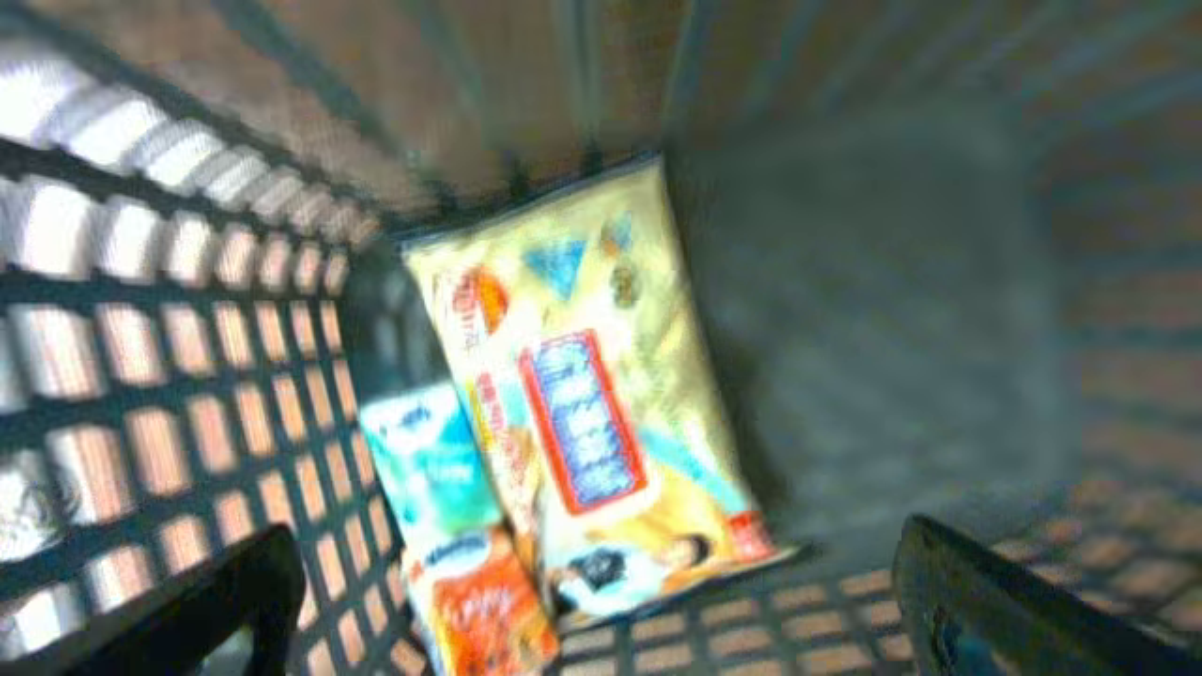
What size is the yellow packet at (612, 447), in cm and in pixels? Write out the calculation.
Real span ≈ 18.8 cm
Opposite edges: (530, 207), (663, 596)
Apparent span = √((663 − 530)² + (596 − 207)²) = 411 px
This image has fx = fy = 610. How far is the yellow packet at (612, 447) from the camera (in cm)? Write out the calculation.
Depth = focal length × real span / apparent span = 610 × 18.8 / 411 = 27.9 cm
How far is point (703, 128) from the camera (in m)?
0.27
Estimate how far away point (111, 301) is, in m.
0.18
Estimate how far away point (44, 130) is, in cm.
14.9
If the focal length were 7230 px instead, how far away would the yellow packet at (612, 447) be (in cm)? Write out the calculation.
Depth = focal length × real span / apparent span = 7230 × 18.8 / 411 = 330.7 cm
